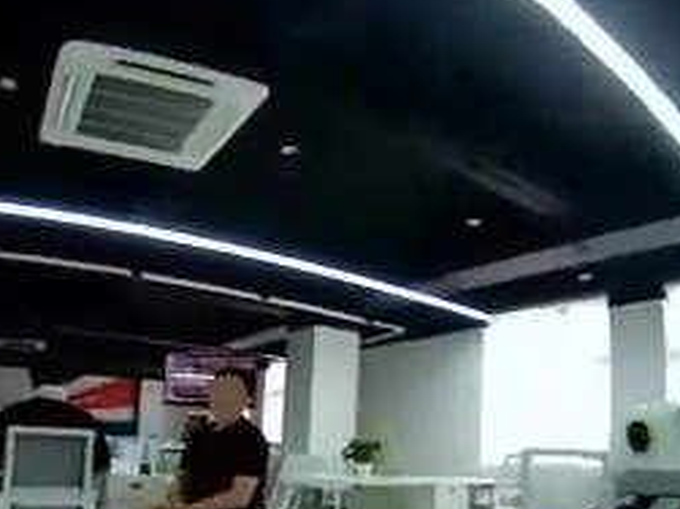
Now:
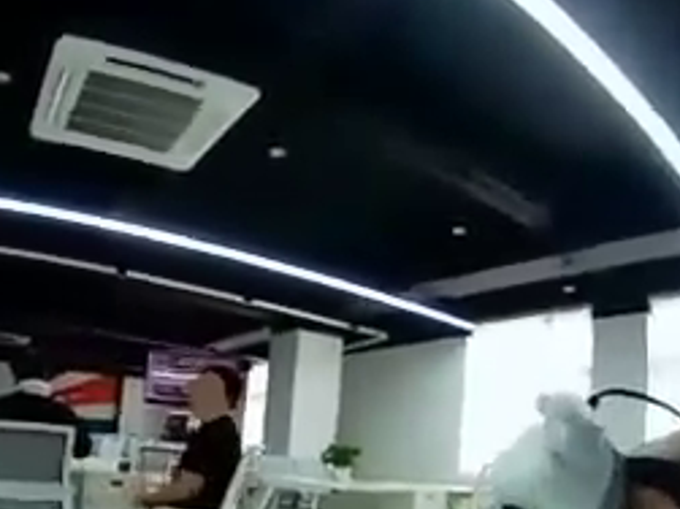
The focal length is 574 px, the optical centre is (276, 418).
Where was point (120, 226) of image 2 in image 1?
[133, 228]
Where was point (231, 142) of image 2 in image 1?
[242, 140]
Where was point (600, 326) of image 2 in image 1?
[616, 314]
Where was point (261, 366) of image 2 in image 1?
[278, 364]
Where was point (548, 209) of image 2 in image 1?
[561, 198]
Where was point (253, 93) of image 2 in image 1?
[262, 91]
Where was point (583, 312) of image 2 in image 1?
[600, 300]
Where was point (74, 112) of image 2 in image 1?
[83, 116]
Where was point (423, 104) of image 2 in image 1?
[434, 96]
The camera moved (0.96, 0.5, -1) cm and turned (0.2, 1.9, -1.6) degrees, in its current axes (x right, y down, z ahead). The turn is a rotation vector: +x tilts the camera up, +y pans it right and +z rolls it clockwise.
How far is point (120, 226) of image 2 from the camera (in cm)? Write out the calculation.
Same point in image 1: (133, 228)
Lens distortion: too large to triangulate
Depth ~ 389.7 cm
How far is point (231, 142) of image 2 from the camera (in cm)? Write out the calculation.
Same point in image 1: (242, 140)
Lens distortion: too large to triangulate
Depth ~ 293.1 cm
